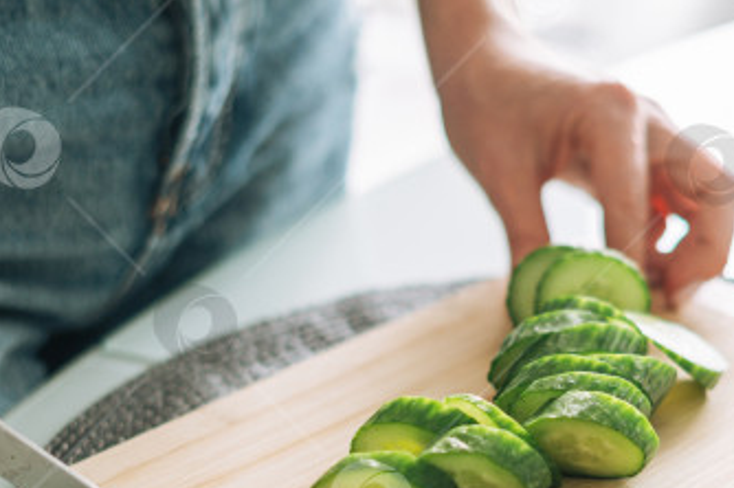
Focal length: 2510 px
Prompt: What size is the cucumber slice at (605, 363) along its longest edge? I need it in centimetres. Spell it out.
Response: five centimetres

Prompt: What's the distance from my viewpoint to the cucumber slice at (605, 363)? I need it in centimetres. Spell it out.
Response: eighty-five centimetres

